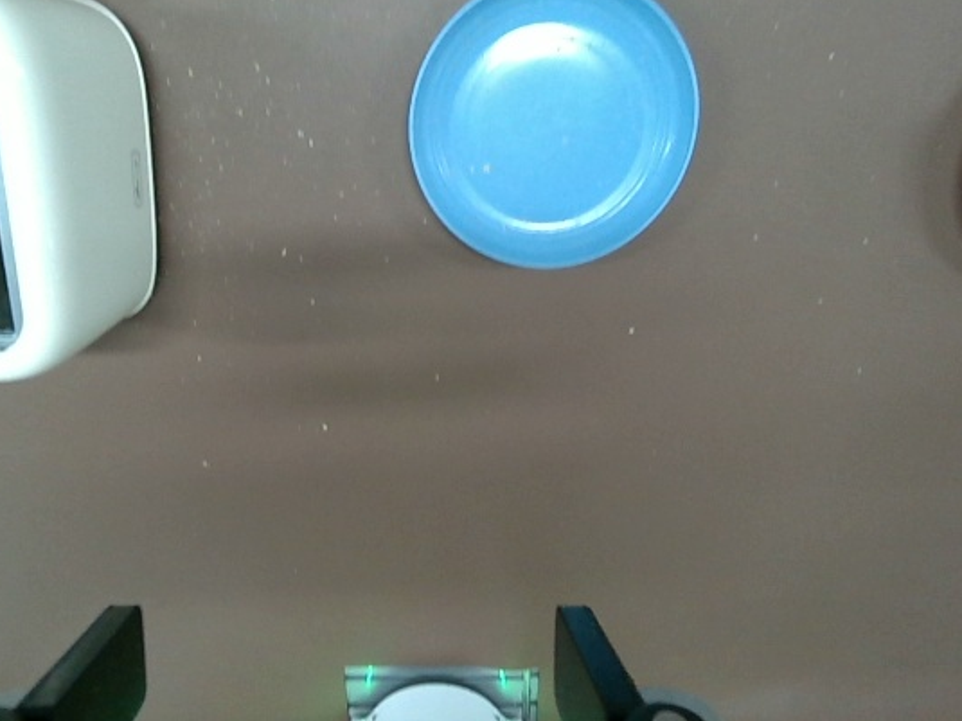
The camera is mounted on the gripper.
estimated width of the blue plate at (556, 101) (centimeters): 19.9
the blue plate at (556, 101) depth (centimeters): 49.1
